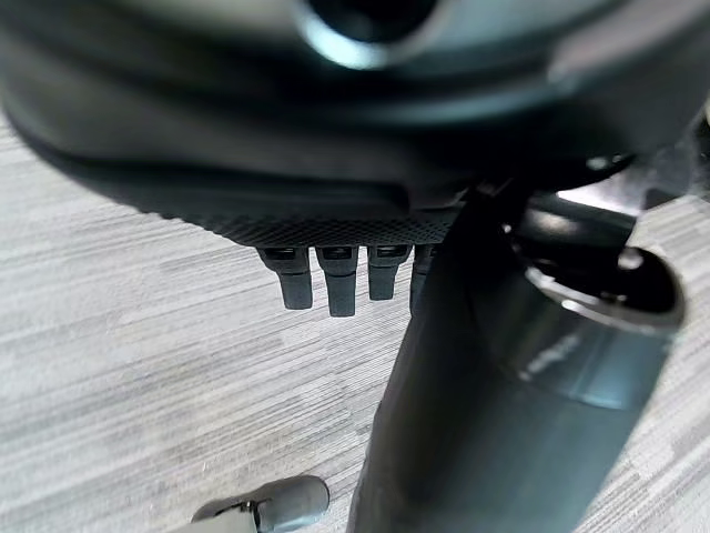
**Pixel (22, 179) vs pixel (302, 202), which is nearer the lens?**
Pixel (302, 202)

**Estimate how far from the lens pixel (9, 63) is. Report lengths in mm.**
40 mm

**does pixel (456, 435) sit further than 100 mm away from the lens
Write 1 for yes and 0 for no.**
0

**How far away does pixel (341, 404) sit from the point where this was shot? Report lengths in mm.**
569 mm

